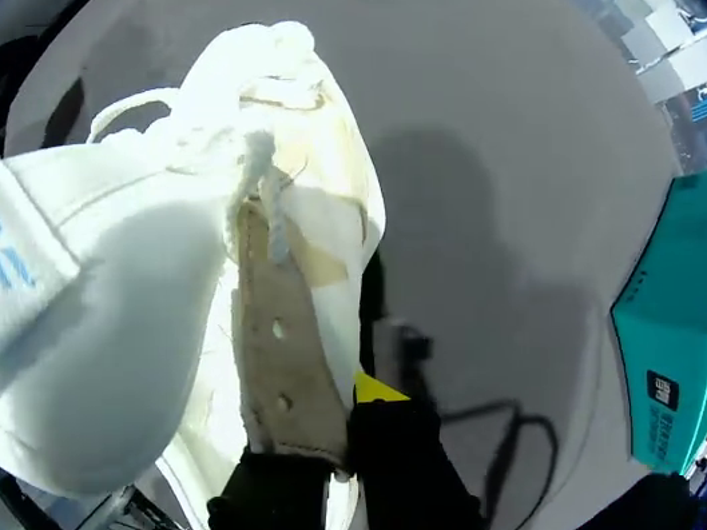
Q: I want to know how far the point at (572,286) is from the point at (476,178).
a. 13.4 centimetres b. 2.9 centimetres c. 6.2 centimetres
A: a.
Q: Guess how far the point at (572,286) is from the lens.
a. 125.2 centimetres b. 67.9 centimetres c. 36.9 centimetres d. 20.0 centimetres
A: d.
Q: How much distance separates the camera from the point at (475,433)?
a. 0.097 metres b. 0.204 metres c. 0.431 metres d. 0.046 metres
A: b.
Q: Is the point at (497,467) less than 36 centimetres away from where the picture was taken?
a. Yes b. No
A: a.
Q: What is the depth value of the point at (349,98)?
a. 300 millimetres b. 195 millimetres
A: b.
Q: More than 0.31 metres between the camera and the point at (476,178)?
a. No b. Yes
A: a.
